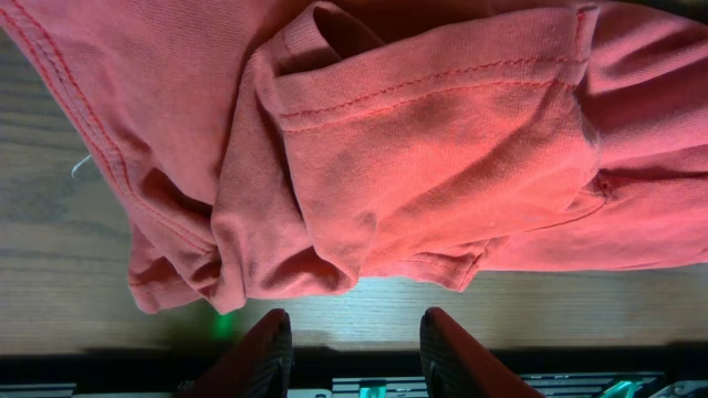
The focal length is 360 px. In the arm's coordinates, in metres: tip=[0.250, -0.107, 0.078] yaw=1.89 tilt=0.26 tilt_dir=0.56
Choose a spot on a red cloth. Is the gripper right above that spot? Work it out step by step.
Red cloth: at (426, 139)
Where the gripper would land: (344, 178)
Error right in the image ≈ 0.032 m
Error up in the image ≈ 0.016 m
Image right, in the arm's axes = (cos(yaw), sin(yaw)) = (cos(1.89), sin(1.89)) = (-0.314, 0.949)
Image up, in the arm's axes = (-sin(yaw), cos(yaw)) = (-0.949, -0.314)
Move = error right * image right + error up * image up = 0.032 * (-0.314, 0.949) + 0.016 * (-0.949, -0.314) = (-0.025, 0.025) m
New position = tip + move = (0.250, -0.107) + (-0.025, 0.025) = (0.225, -0.082) m
Distance to move = sqrt((-0.025)^2 + 0.025^2) = 0.035 m
Lined up (within 0.02 m)? 0.035 >= 0.02, so no
